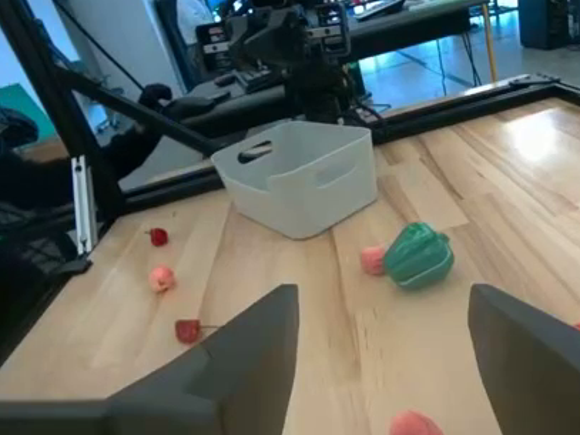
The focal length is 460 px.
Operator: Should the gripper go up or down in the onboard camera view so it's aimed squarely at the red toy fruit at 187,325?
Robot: Down
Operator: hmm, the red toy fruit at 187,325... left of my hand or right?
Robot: Left
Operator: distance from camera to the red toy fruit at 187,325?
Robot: 15.6 inches
